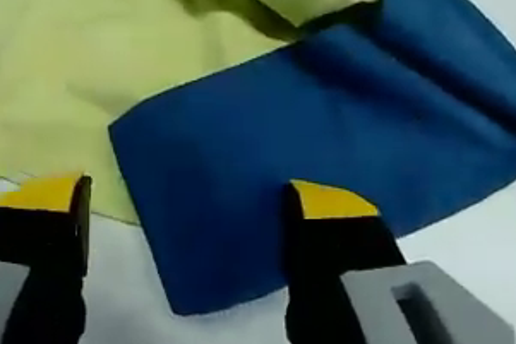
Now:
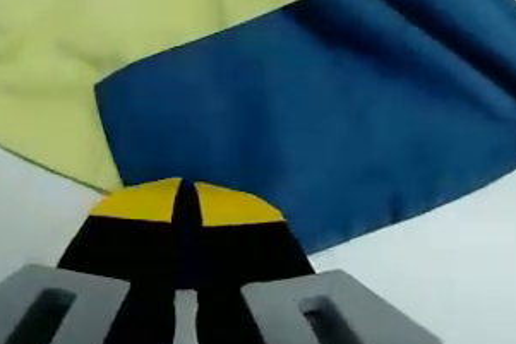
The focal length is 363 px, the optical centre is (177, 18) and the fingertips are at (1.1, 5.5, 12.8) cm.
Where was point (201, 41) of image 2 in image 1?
[202, 81]
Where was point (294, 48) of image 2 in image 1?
[289, 87]
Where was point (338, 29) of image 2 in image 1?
[330, 70]
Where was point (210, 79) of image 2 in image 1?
[213, 117]
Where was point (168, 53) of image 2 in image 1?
[172, 92]
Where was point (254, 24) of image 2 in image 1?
[251, 65]
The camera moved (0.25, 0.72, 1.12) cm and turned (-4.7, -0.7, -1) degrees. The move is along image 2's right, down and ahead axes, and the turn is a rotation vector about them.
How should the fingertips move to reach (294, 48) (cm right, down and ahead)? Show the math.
Match in image 1: (289, 87)
Lens distortion: too large to triangulate
Depth ≈ 13.8 cm
Right of the camera ≈ 4.6 cm
Down from the camera ≈ 1.2 cm
From the fingertips = (right, down, depth) − fingertips = (4.6, 1.2, 13.8) − (1.1, 5.5, 12.8) = (3.5, -4.3, 1.0) cm
Between the fingers? no
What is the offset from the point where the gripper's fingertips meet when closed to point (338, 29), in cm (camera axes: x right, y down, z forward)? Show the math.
Match in image 1: (330, 70)
Lens distortion: too large to triangulate
Depth ≈ 13.6 cm
Right of the camera ≈ 6.5 cm
Down from the camera ≈ 0.5 cm
From the fingertips = (right, down, depth) − fingertips = (6.5, 0.5, 13.6) − (1.1, 5.5, 12.8) = (5.4, -5.0, 0.8) cm
Between the fingers? no
